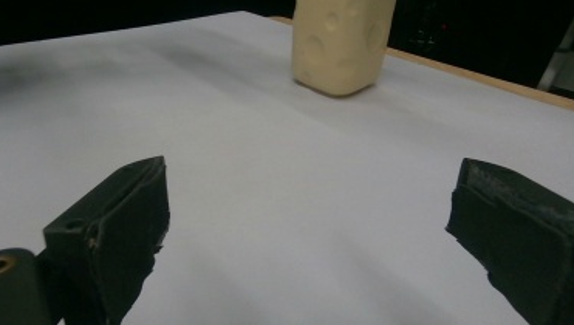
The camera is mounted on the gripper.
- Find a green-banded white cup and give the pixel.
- No green-banded white cup in view.
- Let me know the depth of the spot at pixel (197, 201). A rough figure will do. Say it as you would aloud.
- Twenty-two centimetres.
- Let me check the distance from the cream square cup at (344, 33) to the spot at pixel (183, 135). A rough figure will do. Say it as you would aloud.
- Eighteen centimetres.
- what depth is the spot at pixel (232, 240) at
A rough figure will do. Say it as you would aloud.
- Twenty centimetres.
